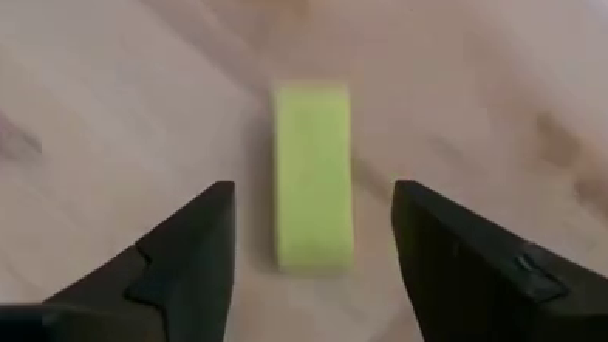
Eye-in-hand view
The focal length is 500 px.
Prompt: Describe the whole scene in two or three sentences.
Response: A yellow-green rectangular block is on a pale, beige surface with brownish marks. Two dark gripper fingers reach in from the bottom corners, one on each side of the block. The picture is rather blurry.

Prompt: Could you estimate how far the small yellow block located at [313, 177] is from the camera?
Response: It's roughly 5.2 in from the lens.

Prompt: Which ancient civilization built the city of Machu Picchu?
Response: The Inca

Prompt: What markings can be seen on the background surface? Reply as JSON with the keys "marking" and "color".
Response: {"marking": "blurry streaks and spots", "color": "brown"}

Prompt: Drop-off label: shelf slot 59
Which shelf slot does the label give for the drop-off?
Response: Slot 59

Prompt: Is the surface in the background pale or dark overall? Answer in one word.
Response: Pale

